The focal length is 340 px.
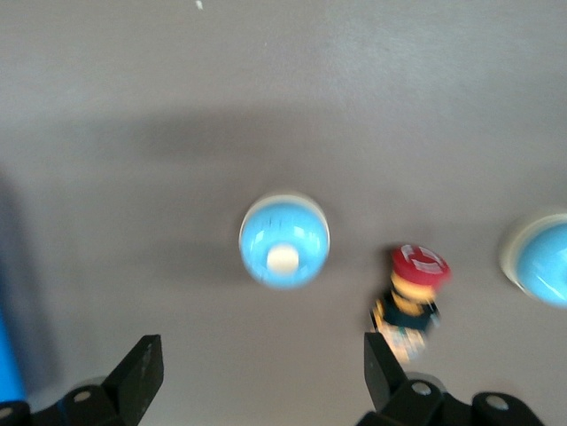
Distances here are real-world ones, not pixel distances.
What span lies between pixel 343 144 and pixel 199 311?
173mm

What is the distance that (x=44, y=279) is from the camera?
274 mm

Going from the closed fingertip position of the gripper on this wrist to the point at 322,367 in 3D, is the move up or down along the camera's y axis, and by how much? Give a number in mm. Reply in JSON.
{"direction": "down", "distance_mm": 71}

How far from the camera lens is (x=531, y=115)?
0.219m

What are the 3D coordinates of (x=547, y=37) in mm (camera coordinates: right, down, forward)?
(158, -106, 205)

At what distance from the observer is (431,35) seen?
0.207 meters

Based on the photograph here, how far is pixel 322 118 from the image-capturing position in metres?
0.226

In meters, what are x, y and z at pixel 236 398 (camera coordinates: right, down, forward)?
(-0.043, 0.164, 0.305)

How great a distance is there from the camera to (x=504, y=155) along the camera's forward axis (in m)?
0.228

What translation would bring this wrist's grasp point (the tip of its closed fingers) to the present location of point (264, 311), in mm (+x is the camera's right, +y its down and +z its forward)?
(-6, 18, 111)

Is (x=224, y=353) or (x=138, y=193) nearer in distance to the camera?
(x=138, y=193)

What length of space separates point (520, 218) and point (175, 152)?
248mm

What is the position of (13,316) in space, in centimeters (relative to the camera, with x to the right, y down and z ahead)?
(-23.0, 8.6, 28.7)

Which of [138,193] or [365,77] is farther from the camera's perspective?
[138,193]

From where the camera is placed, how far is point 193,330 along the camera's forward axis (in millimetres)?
284

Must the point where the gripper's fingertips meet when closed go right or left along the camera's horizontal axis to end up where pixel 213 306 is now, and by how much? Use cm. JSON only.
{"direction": "left", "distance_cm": 4.7}

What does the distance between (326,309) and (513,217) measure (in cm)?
15.2

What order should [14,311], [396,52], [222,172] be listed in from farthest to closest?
[14,311] > [222,172] > [396,52]

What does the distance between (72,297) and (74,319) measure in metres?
0.021

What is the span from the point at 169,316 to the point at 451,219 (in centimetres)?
23.1

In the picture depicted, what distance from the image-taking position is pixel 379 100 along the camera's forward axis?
0.221 metres

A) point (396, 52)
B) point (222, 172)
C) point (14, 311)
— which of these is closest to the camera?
point (396, 52)

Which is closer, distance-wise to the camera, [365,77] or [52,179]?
[365,77]

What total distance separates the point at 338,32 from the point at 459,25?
0.237 feet

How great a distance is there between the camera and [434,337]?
27.6 cm

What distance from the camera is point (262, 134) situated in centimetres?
23.1

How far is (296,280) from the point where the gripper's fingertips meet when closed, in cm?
6.6
